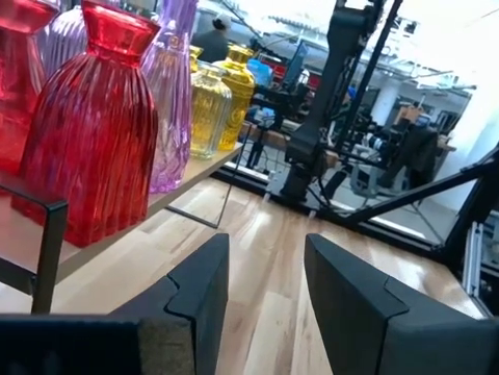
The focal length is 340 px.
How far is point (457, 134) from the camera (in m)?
4.09
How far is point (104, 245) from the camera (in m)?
0.18
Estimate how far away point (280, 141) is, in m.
1.74
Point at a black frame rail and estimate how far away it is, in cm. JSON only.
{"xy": [34, 282], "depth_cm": 14.0}
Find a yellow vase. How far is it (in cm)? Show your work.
Location: (240, 81)
Edge pixels: (232, 45), (237, 136)
Apparent size = sqrt((237 - 232)**2 + (136 - 45)**2) = 91 px
Physical size ~ 11.2 cm
Distance = focal length * physical size / apparent size = 340 * 11.2 / 91 = 41.8 cm
